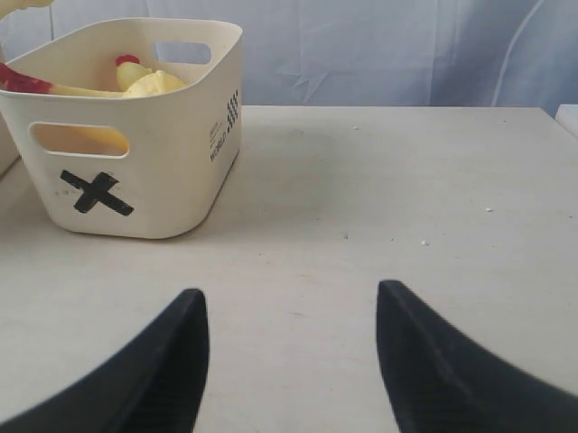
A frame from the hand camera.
From where the picture was taken, the spot at pixel (49, 59) is about 43.9 cm away.
From where the picture was taken, the spot at pixel (252, 114) is about 64.0 cm away.
From where the picture was taken, the spot at pixel (276, 285) is about 36.2 cm away.
From where the picture was taken, the spot at pixel (260, 267) is about 38.0 cm away.
From where the picture was taken, the spot at pixel (563, 157) is about 53.2 cm away.
From where the picture was taken, the spot at pixel (288, 217) is about 43.7 cm away.
Looking through the camera, the spot at pixel (122, 368) is about 7.9 cm away.
